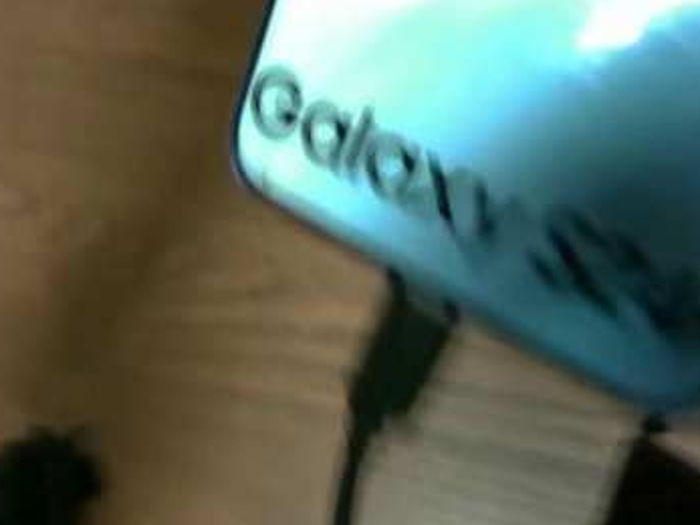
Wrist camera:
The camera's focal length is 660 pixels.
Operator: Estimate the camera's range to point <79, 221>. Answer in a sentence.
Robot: The estimated depth of point <79, 221> from the camera is 36.2 cm.
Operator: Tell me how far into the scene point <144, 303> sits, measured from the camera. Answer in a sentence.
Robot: From the lens, point <144, 303> is about 34.4 cm away.
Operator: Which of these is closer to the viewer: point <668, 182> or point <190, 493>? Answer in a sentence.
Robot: Of point <668, 182> and point <190, 493>, the camera is closer to point <668, 182>.
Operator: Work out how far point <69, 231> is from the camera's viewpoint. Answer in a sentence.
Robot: Along the camera's viewing axis, point <69, 231> is 36.5 cm out.
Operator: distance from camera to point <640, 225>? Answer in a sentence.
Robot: The camera sees point <640, 225> at a depth of 7.4 cm.
